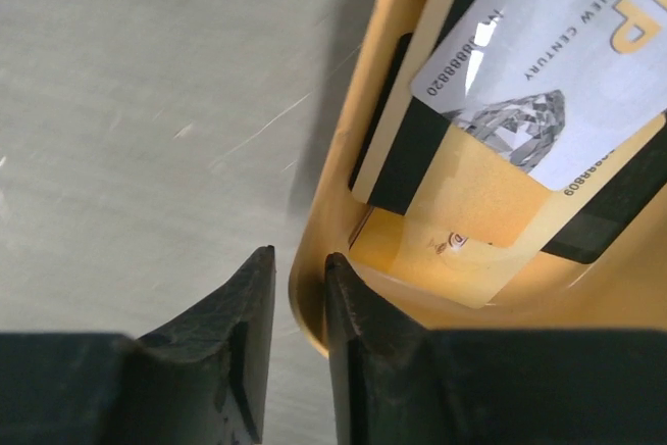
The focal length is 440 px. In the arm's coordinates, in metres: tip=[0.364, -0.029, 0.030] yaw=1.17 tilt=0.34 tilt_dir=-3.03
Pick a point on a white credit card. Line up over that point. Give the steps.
White credit card: pixel (589, 36)
Going straight down, the gripper lands at: (309, 220)
Error right in the picture ~ 0.067 m
Error up in the picture ~ 0.075 m
Picture right, in the arm's axes = (cos(yaw), sin(yaw)) = (cos(1.17), sin(1.17)) = (0.390, 0.921)
Picture up, in the arm's axes = (-sin(yaw), cos(yaw)) = (-0.921, 0.390)
Move = error right * picture right + error up * picture up = 0.067 * (0.390, 0.921) + 0.075 * (-0.921, 0.390) = (-0.043, 0.091) m
New position = tip + move = (0.364, -0.029) + (-0.043, 0.091) = (0.321, 0.062) m
Distance to move = sqrt((-0.043)**2 + 0.091**2) = 0.101 m
Already lined up (within 0.02 m)? 0.101 >= 0.02, so no
